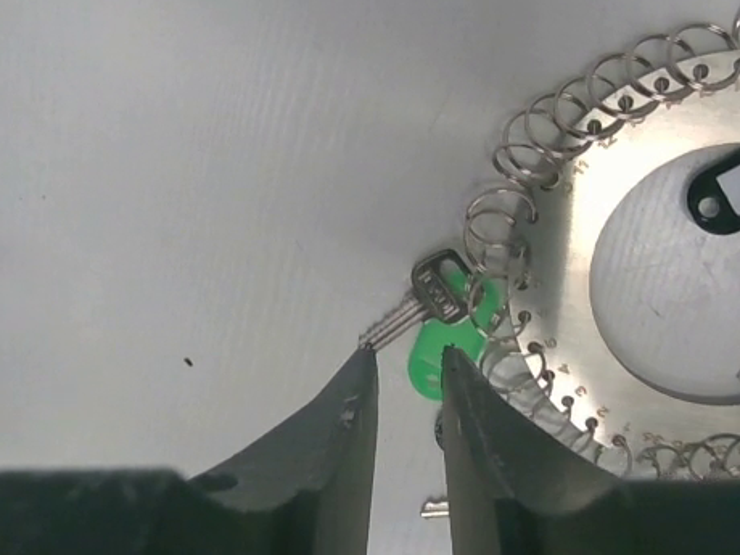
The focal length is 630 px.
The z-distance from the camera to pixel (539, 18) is 19.2 cm.
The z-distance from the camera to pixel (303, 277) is 22.8 cm.
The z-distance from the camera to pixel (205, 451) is 25.4 cm.
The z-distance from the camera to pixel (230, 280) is 23.4 cm.
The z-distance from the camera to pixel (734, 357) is 20.2 cm.
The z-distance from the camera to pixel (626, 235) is 20.1 cm.
